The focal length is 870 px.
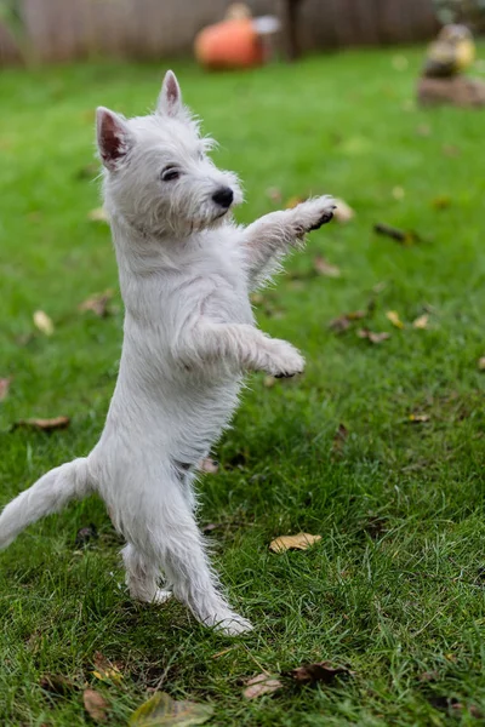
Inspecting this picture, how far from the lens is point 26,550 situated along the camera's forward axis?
3389 mm

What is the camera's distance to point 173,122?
2863mm

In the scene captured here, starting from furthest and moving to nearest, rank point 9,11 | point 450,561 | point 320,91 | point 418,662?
point 9,11 > point 320,91 > point 450,561 > point 418,662

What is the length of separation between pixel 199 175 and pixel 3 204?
17.5 feet

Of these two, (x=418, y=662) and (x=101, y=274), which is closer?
(x=418, y=662)

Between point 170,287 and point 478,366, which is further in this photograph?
point 478,366

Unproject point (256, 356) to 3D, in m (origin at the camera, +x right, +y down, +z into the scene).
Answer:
(0.04, -0.02, 2.64)

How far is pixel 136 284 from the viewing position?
285cm

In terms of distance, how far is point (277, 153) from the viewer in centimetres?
788

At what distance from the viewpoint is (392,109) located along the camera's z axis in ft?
29.3

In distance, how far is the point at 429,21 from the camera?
13812mm

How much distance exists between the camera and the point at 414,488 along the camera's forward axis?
3.38m

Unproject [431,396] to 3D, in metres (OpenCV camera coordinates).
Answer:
(0.86, 0.15, 3.99)

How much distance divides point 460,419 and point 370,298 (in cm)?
140

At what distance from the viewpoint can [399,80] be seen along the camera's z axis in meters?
10.5

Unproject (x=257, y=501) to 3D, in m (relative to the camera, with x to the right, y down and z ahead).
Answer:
(0.06, 0.56, 3.53)

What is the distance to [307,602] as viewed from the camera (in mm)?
2885

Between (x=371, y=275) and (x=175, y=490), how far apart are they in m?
2.86

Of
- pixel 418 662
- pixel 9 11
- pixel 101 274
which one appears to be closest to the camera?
pixel 418 662

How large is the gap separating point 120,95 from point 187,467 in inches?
362

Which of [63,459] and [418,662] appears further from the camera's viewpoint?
[63,459]

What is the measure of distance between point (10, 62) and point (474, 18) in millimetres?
7581

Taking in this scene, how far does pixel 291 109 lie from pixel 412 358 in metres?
5.90
